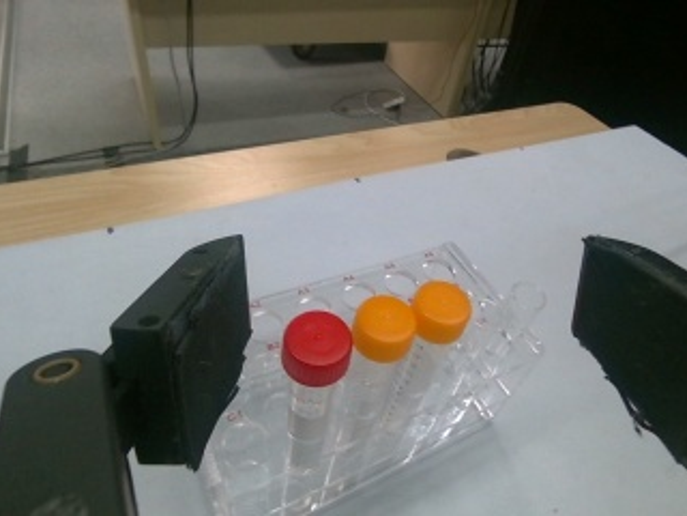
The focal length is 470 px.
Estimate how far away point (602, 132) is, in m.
0.556
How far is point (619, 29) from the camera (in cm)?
111.1
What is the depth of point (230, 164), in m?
0.439
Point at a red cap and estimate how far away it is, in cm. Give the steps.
Pixel: (316, 336)
Endpoints: (316, 312), (316, 385)
Span in pixels = 385 - 312 = 73 px
Real span ~ 2.1 cm
Distance = focal length * real span / span in pixels = 470 * 2.1 / 73 = 13.5 cm
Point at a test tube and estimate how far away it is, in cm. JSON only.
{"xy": [443, 306], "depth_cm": 16.1}
